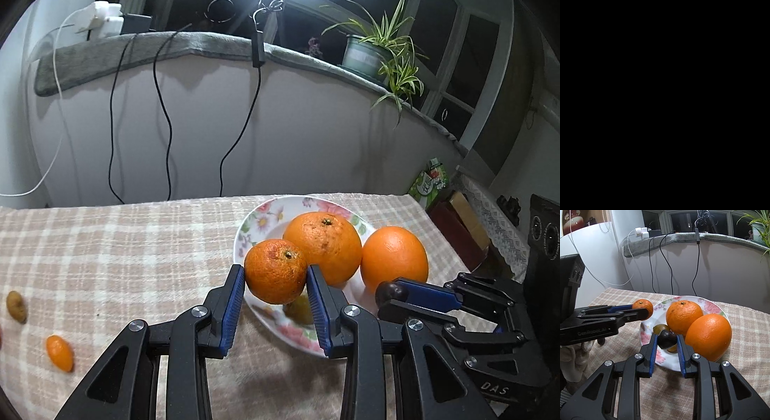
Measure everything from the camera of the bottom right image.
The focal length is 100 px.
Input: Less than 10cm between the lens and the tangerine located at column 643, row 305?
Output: no
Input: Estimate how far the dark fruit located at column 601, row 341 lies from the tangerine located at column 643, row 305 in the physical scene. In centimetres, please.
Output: About 15.5cm.
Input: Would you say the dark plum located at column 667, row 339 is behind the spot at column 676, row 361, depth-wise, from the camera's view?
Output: no
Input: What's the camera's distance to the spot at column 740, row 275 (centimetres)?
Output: The depth is 29.8cm.
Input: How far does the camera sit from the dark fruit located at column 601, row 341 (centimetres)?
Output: Depth: 20.6cm.
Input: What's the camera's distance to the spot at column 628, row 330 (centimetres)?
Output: About 23.6cm from the camera.
